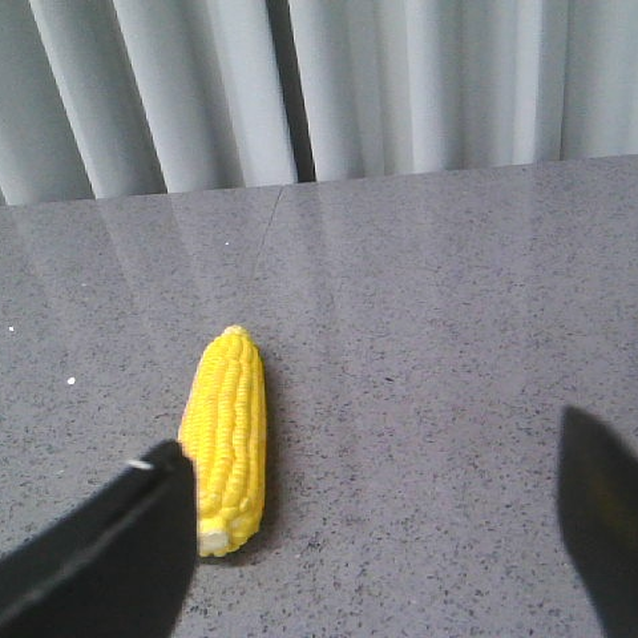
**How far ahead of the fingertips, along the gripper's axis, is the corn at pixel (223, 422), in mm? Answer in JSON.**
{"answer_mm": 213}

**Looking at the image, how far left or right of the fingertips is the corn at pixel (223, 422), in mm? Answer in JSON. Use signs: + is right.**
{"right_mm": -84}

